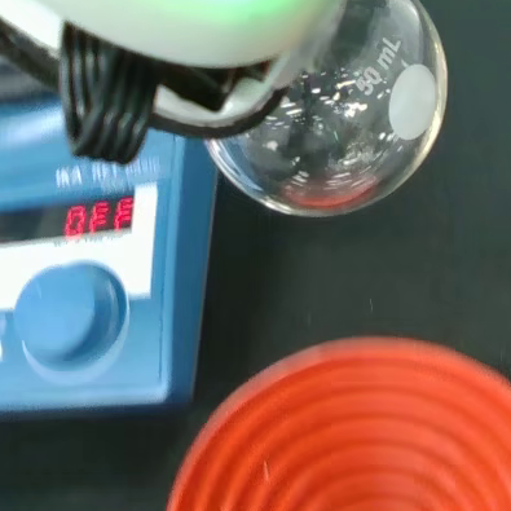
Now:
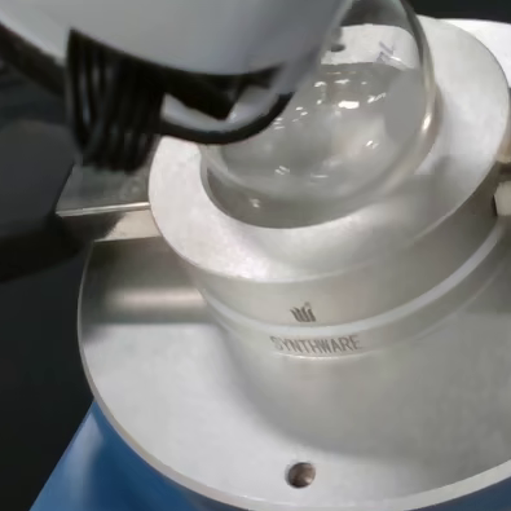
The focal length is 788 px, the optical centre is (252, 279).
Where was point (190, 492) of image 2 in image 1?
out of view
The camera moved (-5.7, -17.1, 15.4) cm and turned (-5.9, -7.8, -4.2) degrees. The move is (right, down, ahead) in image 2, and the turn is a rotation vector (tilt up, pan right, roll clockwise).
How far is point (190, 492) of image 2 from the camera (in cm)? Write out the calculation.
In image 1: out of view, so can't triangulate
Estimated depth ≈ 16.0 cm
